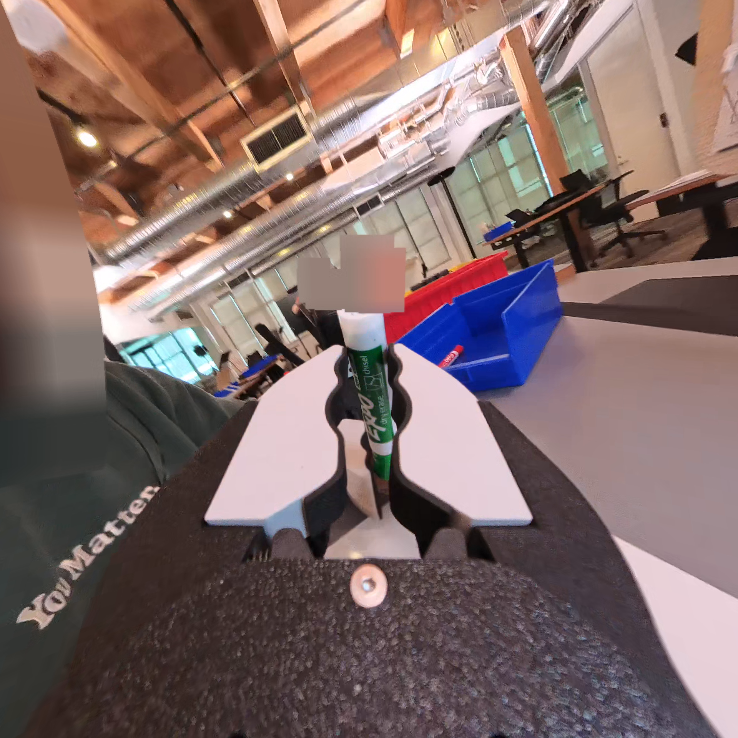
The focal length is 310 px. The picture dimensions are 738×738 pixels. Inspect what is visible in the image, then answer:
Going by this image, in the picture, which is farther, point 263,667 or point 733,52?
point 733,52

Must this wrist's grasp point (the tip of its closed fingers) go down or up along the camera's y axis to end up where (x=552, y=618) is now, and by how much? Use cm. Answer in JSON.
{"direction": "down", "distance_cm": 4.5}

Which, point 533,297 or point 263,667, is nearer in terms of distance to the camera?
point 263,667

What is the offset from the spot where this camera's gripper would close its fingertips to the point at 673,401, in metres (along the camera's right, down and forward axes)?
(0.258, 0.036, 0.118)

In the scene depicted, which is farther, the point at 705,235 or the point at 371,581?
the point at 705,235

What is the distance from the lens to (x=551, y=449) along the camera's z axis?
0.913 ft

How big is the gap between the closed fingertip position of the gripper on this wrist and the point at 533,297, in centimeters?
40.8

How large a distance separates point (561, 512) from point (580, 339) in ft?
1.553

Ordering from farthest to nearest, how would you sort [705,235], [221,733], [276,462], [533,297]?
1. [705,235]
2. [533,297]
3. [276,462]
4. [221,733]

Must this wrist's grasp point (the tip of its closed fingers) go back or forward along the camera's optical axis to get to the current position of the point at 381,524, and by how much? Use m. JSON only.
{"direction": "forward", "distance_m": 0.152}

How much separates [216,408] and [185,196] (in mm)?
3863

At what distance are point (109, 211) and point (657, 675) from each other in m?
5.085

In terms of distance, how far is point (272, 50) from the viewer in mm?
2963

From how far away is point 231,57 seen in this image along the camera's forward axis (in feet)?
9.330

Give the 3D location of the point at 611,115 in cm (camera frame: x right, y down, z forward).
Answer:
(334.8, -349.6, 427.0)

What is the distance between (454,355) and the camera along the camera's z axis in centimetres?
61.7

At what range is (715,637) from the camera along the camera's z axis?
13.2cm

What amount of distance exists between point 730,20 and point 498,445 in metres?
0.434

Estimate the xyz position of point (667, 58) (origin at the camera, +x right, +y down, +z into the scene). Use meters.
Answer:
(3.259, -3.384, 3.376)

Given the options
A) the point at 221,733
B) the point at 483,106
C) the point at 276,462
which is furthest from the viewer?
the point at 483,106

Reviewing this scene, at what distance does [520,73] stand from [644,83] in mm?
1615

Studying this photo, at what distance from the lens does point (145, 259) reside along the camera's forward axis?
12.312ft

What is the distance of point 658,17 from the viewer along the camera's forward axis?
330.3 cm

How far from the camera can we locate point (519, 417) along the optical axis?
0.347 metres

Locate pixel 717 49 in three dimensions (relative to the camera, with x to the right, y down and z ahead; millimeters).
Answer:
(297, -272, 264)

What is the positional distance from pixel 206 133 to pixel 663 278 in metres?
4.600

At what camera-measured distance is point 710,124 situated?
0.278m
